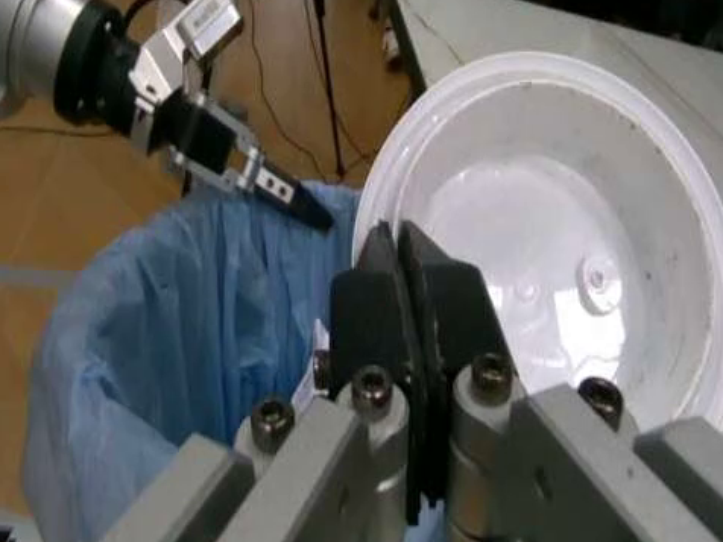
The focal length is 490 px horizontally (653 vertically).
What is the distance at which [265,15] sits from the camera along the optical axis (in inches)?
98.09

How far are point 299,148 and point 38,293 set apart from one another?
0.971 metres

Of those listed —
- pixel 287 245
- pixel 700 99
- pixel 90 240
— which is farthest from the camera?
pixel 90 240

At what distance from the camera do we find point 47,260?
1.290 meters

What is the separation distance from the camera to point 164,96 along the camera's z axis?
1.102 feet

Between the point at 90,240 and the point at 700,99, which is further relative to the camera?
the point at 90,240

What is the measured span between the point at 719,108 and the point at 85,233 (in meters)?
1.484

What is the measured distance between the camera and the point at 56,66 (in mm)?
321

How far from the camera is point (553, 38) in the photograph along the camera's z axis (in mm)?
799

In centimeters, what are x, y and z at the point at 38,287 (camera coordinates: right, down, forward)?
(-82.9, 3.1, 123.2)

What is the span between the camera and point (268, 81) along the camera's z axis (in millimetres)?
2119

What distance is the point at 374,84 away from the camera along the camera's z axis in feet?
7.580

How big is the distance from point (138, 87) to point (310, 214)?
0.139 metres

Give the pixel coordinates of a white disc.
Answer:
(570,248)

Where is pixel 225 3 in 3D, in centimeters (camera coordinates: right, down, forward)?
(-9.9, -14.6, 34.8)

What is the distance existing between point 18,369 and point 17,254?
0.306 meters

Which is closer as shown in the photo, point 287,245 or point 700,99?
point 287,245

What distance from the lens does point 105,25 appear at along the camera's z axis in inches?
13.00
